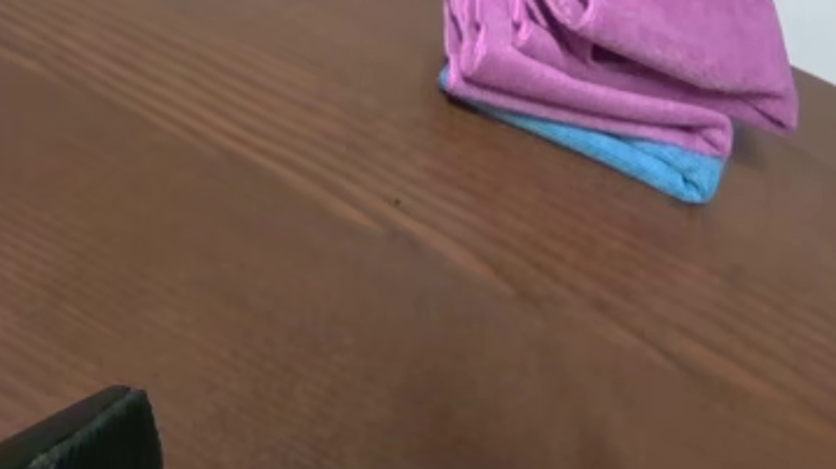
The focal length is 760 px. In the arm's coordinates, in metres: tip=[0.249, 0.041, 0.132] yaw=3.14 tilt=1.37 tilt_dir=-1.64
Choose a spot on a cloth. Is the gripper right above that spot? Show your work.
Cloth: pixel (624, 26)
Spot straight below the gripper: below the picture
Offset right in the picture ≈ 0.080 m
Offset up in the picture ≈ 0.264 m
Picture right, in the arm's axes = (cos(yaw), sin(yaw)) = (cos(3.14), sin(3.14)) = (-1.000, 0.002)
Picture up, in the arm's axes = (-sin(yaw), cos(yaw)) = (-0.002, -1.000)
Move = offset right × picture right + offset up × picture up = 0.080 × (-1.000, 0.002) + 0.264 × (-0.002, -1.000) = (-0.081, -0.264) m
New position = tip + move = (0.249, 0.041) + (-0.081, -0.264) = (0.168, -0.223) m
Length of the move = √((-0.081)² + (-0.264)²) = 0.276 m
Lined up (within 0.02 m)? 0.276 ≥ 0.02, so no
